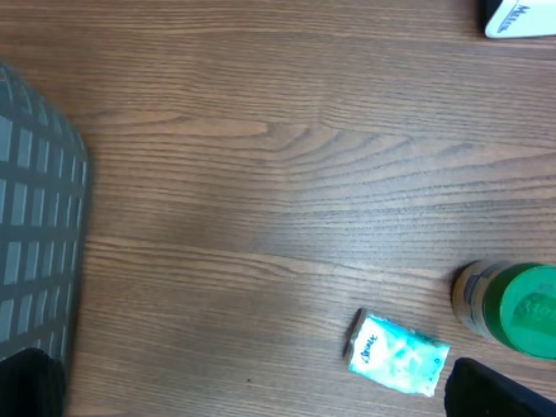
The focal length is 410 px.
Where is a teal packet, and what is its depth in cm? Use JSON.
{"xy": [397, 356], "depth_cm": 34.3}
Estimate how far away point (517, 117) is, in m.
0.368
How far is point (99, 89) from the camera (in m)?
0.400
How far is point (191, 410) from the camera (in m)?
0.384
